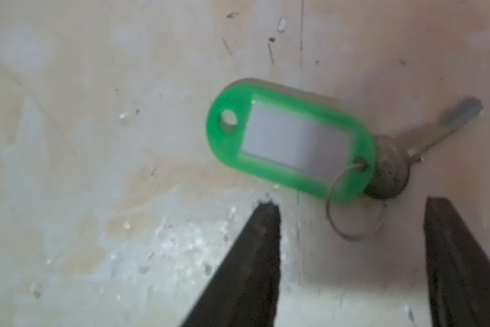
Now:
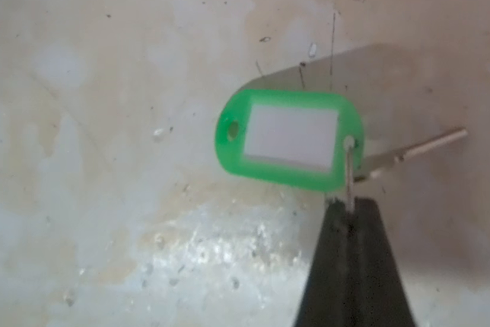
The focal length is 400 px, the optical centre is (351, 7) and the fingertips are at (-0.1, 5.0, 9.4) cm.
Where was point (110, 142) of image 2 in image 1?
[74, 127]
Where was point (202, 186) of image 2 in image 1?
[171, 169]
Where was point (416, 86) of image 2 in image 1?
[388, 59]
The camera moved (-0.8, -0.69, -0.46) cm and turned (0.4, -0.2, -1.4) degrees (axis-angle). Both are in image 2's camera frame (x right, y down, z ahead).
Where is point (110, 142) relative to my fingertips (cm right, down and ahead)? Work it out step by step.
In image 1: (74, 127)
Lens distortion: small
Corrected for the turn = (74, 127) rotated by (-0.4, 0.2, 1.4) degrees = (73, 123)
Parallax in x = 73 - 110 = -37 px
Pixels from centre = 73 - 351 = -278 px
Depth = (focal length * move right - pixels from centre * move ahead) / parallax = (400 * (-0.8) - (-278) * (-0.46)) / (-37) = (-320 - 127.88) / (-37) = -447.88 / (-37) = 12.1 cm
Right of the camera ~ -7.3 cm
Down from the camera ~ 3.9 cm
From the fingertips = (right, down, depth) - fingertips = (-7.3, 3.9, 12.1) - (-0.1, 5.0, 9.4) = (-7.2, -1.1, 2.7) cm
Between the fingers? no
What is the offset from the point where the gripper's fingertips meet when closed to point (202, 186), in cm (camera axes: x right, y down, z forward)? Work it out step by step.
In image 1: (171, 169)
Lens distortion: small
Corrected for the turn = (171, 169) rotated by (-0.4, 0.2, 1.4) degrees = (168, 168)
Parallax in x = 168 - 202 = -34 px
Pixels from centre = 168 - 351 = -183 px
Depth = (focal length * move right - pixels from centre * move ahead) / parallax = (400 * (-0.8) - (-183) * (-0.46)) / (-34) = (-320 - 84.18) / (-34) = -404.18 / (-34) = 11.9 cm
Right of the camera ~ -4.5 cm
Down from the camera ~ 5.0 cm
From the fingertips = (right, down, depth) - fingertips = (-4.5, 5.0, 11.9) - (-0.1, 5.0, 9.4) = (-4.4, 0.0, 2.5) cm
Between the fingers? no
